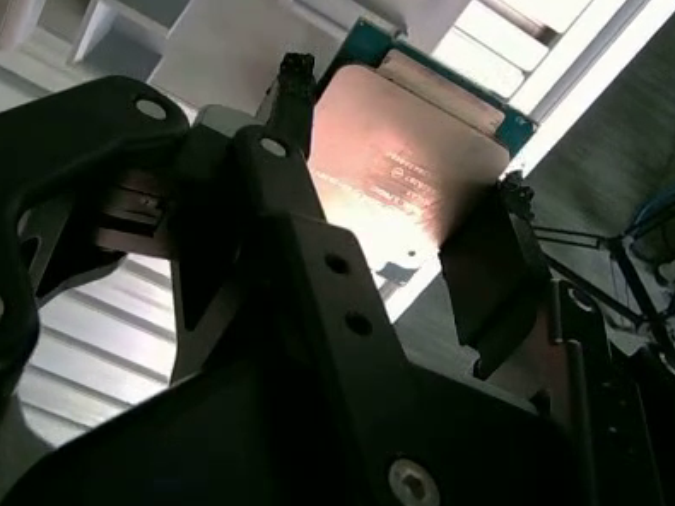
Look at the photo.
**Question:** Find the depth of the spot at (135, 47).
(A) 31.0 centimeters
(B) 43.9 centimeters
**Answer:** A

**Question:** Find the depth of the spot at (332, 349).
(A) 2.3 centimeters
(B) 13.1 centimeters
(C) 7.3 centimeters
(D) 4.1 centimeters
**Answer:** C

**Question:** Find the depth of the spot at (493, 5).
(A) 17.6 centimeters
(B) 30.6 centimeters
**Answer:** B

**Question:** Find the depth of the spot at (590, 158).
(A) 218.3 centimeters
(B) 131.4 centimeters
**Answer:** B

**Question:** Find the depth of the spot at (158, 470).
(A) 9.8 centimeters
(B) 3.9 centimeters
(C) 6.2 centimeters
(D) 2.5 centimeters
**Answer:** C

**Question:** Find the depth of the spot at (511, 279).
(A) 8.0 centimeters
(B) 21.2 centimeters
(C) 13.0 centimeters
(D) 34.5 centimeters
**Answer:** C

